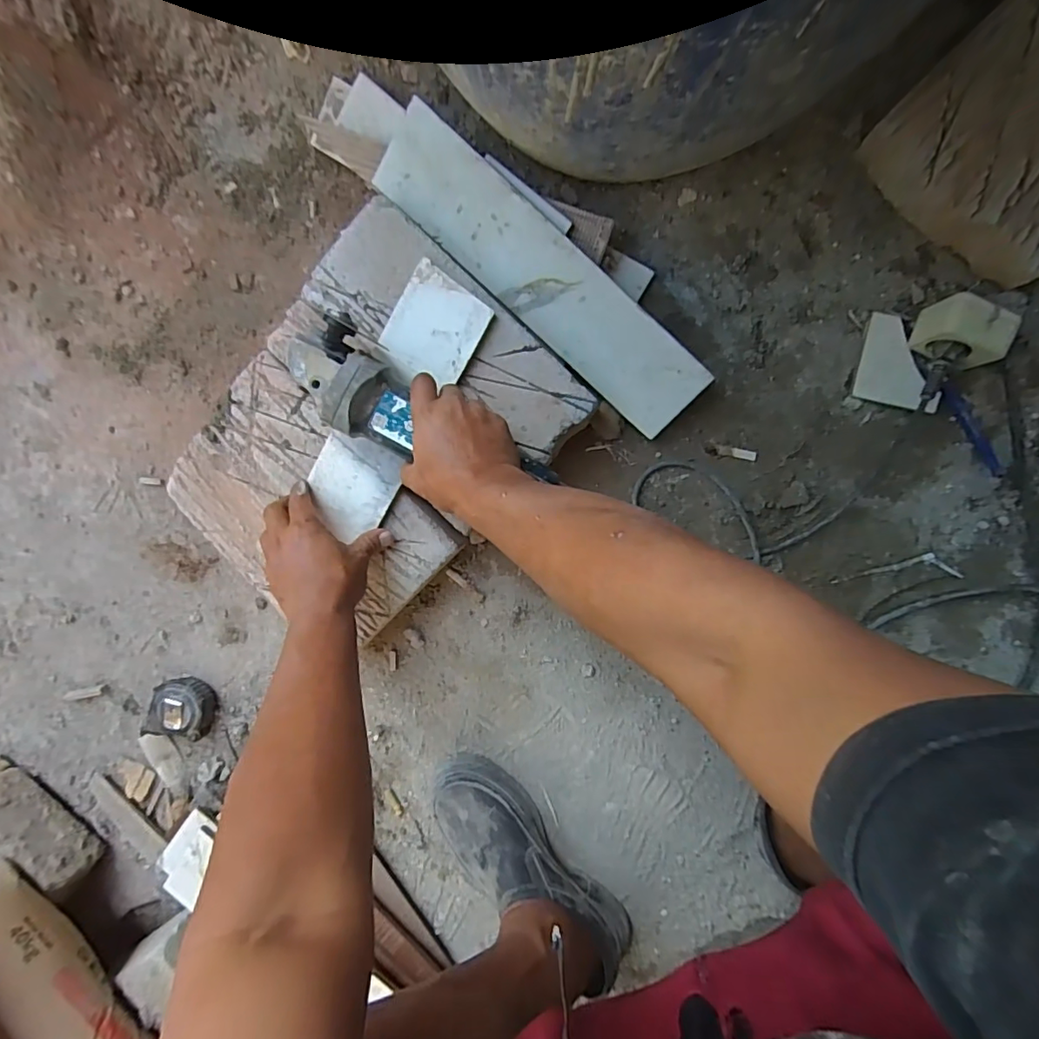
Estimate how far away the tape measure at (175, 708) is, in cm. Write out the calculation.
Edge pixels: (147, 709), (219, 708)
Physical size ≈ 8.8 cm
Apparent size = √((219 - 147)² + (709 - 708)²) = 72 px
Focal length ≈ 540 px
Distance = focal length · physical size / apparent size = 540 · 8.8 / 72 = 66.0 cm
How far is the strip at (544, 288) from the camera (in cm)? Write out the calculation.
Edge pixels: (392, 134), (683, 410)
Physical size ≈ 40.9 cm
Apparent size = √((683 - 392)² + (410 - 134)²) = 401 px
Distance = focal length · physical size / apparent size = 540 · 40.9 / 401 = 55.1 cm
